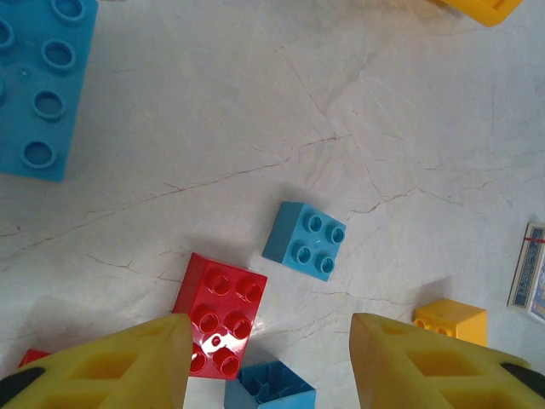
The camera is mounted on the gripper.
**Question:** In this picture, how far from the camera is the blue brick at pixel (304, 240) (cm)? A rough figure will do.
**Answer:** 16 cm

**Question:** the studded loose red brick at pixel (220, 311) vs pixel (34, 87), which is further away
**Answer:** the studded loose red brick at pixel (220, 311)

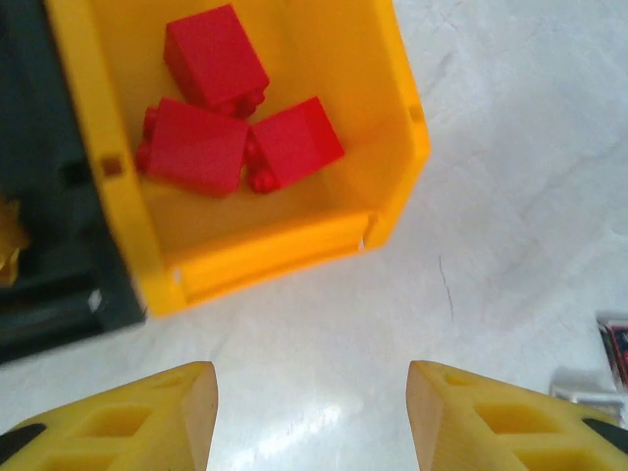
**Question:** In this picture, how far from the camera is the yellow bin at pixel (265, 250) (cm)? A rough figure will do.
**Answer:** 17 cm

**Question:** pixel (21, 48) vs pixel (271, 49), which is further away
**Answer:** pixel (271, 49)

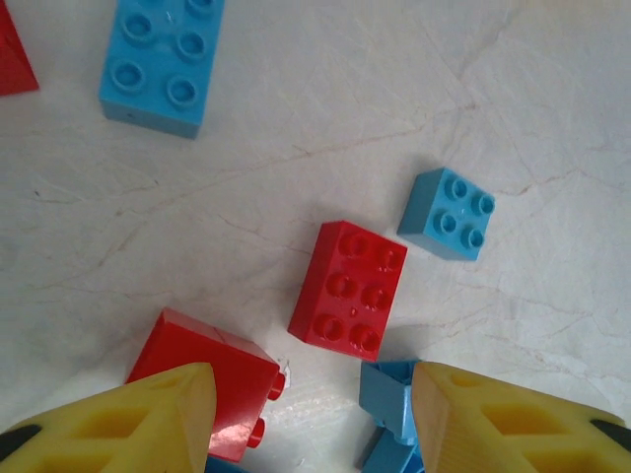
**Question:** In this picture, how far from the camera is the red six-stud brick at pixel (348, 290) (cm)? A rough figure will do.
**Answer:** 15 cm

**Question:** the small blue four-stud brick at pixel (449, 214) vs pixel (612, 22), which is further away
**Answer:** pixel (612, 22)

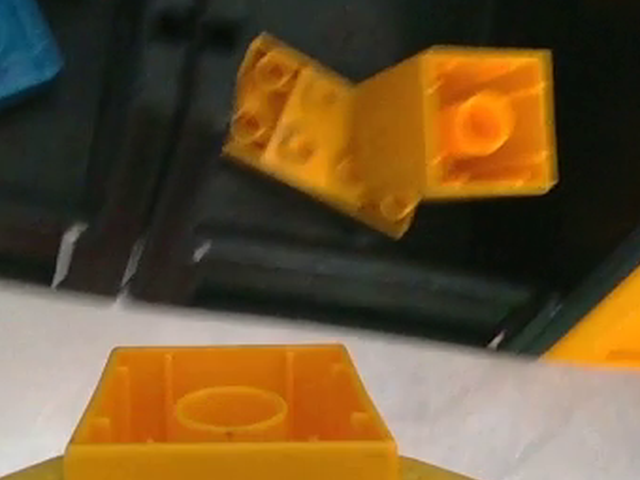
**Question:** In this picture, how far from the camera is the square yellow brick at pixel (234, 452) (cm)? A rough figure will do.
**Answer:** 7 cm

